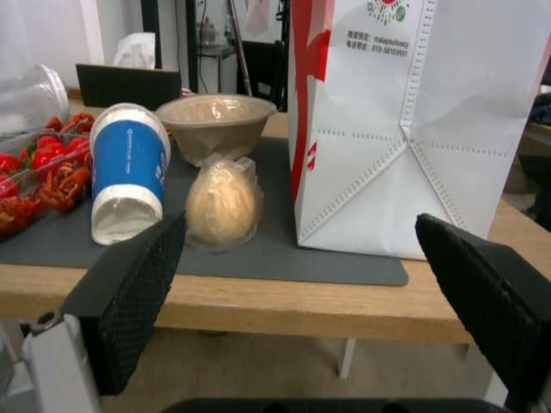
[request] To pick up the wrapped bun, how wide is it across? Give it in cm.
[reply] Approx. 8 cm.
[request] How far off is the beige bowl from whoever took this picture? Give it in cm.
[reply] Approx. 41 cm.
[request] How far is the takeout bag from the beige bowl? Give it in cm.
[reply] Approx. 27 cm.
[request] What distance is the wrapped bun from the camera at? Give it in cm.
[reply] Approx. 28 cm.
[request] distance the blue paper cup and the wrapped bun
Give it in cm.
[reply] Approx. 11 cm.
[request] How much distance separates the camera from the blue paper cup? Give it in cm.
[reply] Approx. 29 cm.
